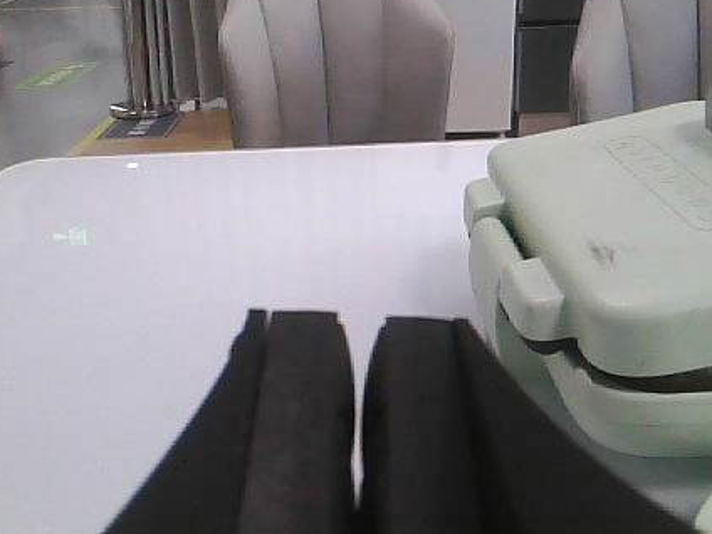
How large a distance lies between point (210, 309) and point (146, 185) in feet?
0.928

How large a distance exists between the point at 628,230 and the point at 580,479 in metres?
0.352

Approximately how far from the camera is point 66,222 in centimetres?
73.2

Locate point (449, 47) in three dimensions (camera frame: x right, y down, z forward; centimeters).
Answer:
(19.3, -45.2, 166.5)

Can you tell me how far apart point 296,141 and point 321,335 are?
1.673 m

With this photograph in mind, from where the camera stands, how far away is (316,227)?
700 millimetres

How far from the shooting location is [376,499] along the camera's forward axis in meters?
0.086

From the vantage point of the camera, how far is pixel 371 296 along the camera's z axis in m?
0.583

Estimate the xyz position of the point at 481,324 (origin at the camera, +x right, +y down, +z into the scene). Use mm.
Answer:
(81, 37, 540)

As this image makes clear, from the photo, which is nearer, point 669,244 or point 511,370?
point 669,244

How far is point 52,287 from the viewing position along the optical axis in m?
0.615

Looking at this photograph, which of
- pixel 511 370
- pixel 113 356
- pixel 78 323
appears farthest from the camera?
pixel 78 323

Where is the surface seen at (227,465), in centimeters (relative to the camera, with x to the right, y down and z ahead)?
(-1.2, 1.9, 8.2)

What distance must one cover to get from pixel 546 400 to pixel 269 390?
0.378 m

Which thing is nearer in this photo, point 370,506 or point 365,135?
point 370,506

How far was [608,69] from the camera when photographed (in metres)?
1.298

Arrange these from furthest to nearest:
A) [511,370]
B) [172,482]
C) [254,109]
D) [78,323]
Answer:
[254,109] > [78,323] > [511,370] > [172,482]

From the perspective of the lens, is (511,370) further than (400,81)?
No

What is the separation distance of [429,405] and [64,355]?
47.2 centimetres

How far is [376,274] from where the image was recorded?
61.3cm

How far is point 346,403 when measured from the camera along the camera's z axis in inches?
3.83

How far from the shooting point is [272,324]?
11.2 cm

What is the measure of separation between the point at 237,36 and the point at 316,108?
0.251 metres
